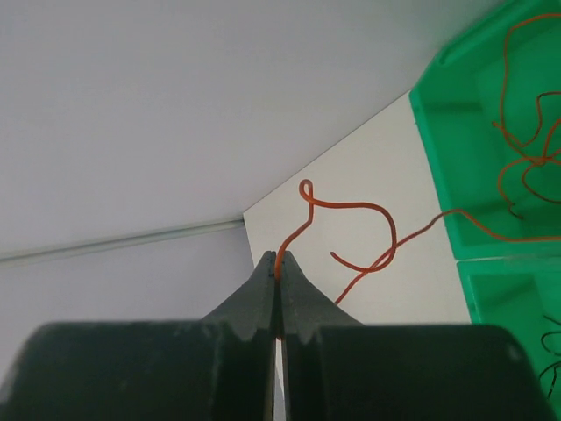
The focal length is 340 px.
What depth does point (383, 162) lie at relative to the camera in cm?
41.5

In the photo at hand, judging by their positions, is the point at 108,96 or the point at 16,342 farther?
the point at 16,342

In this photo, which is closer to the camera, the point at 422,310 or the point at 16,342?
the point at 422,310

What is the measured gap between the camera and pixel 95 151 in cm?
34.4

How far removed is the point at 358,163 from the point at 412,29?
0.700 feet

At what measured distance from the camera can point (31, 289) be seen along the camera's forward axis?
2.499 ft

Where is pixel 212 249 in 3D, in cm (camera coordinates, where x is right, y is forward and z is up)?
(-19.2, 95.1, -9.5)

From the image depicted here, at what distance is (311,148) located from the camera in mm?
493

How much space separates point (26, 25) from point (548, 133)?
0.339 meters

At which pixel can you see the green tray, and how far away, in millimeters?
[438,132], 268 millimeters

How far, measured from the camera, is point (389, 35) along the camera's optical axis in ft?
0.849

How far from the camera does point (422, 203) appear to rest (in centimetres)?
37.1

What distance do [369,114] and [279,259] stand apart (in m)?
0.329

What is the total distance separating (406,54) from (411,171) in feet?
0.424

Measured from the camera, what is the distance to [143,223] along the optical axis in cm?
76.3

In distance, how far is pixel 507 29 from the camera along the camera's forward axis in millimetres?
240

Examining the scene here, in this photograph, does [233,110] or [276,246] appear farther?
[276,246]

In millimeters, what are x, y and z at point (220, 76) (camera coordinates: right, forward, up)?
(-47, 263, 107)

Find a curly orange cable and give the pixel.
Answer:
(351, 206)
